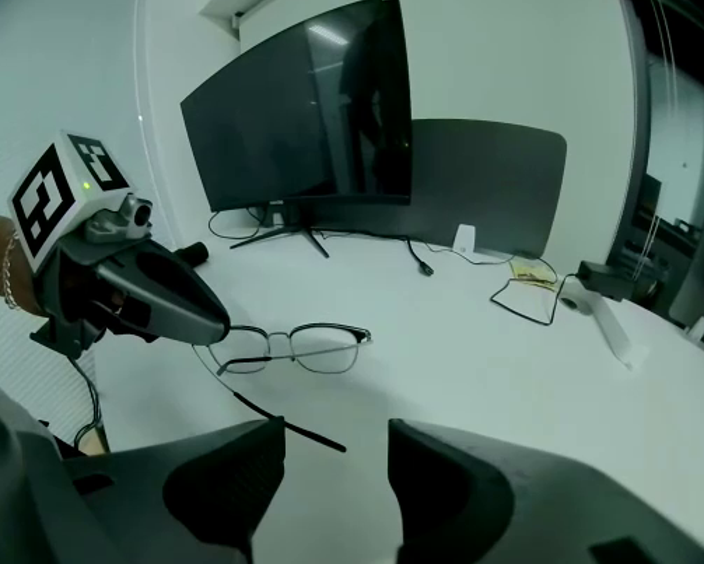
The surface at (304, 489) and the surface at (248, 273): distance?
0.392m
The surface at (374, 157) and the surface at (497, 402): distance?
0.395m
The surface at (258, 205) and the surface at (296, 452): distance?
0.568m
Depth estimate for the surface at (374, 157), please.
0.360m
